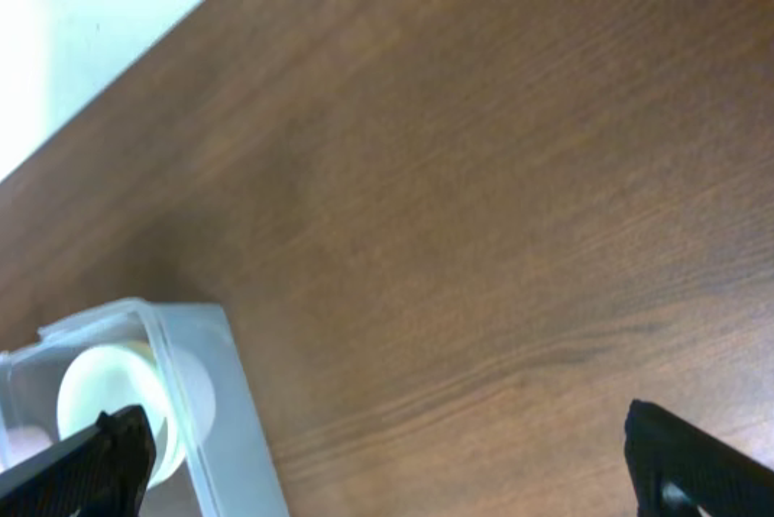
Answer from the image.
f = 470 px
Which way is the container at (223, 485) from the gripper, left or right?
left

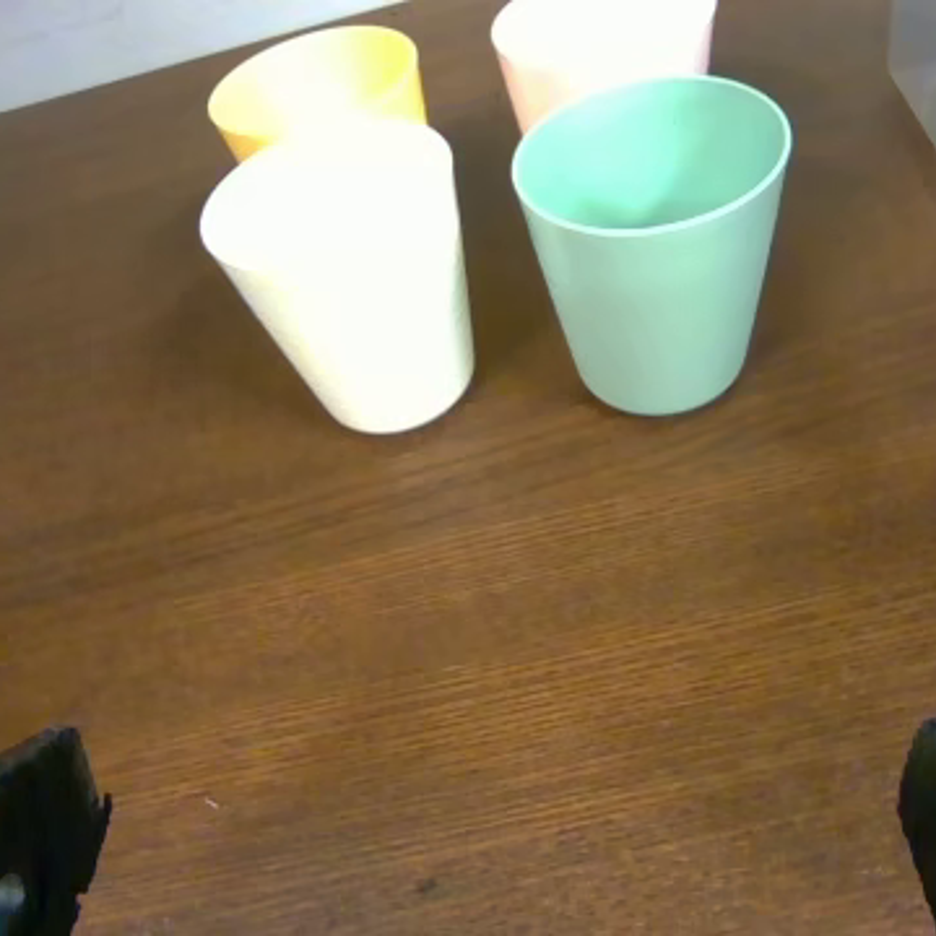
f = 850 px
Which way is the green cup at (648, 170) from the gripper, left or right?
right

